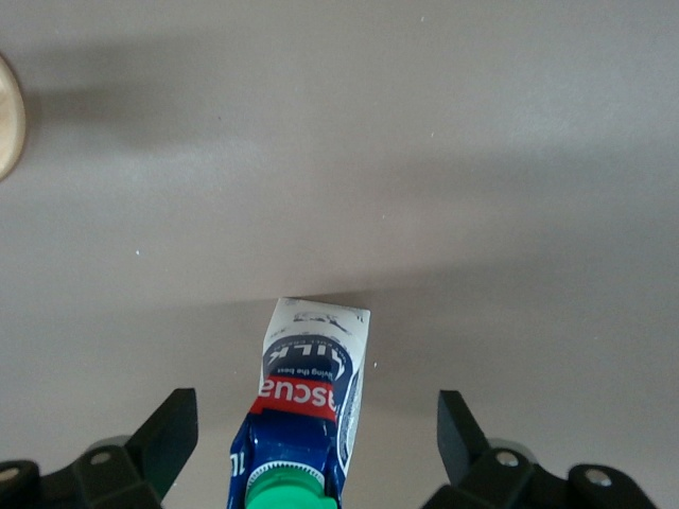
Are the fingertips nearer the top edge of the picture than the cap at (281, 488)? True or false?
True
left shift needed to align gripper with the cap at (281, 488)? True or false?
True
